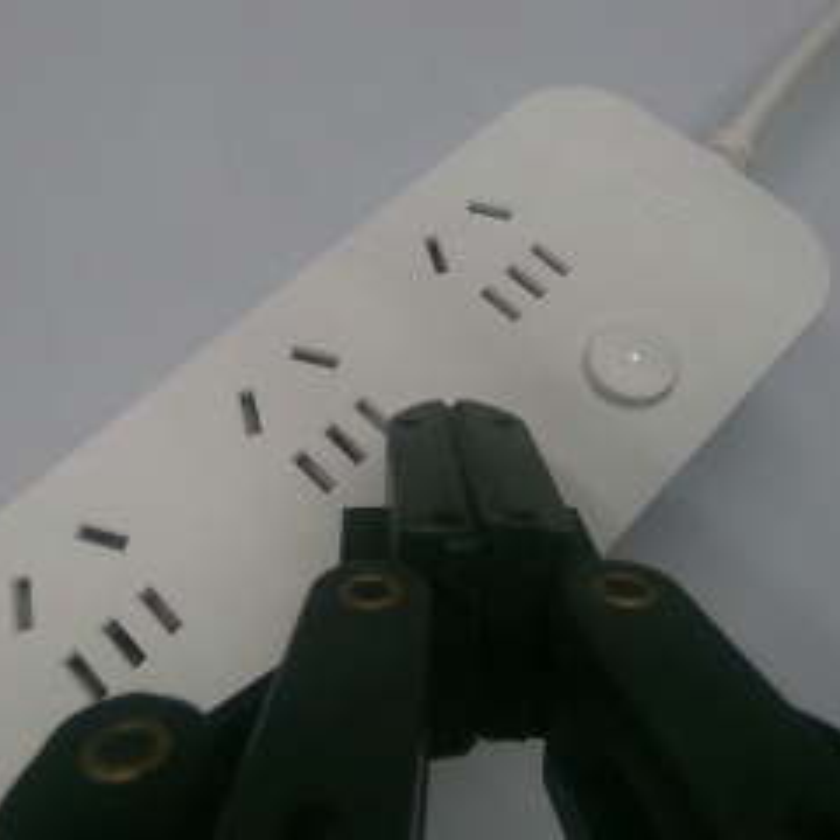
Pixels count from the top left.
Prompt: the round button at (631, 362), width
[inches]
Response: 0.6 in

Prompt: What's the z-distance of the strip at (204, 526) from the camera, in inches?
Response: 4.4 in

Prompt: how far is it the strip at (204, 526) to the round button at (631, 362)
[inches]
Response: 2.8 in

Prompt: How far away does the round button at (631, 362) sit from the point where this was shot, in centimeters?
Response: 12.0 cm

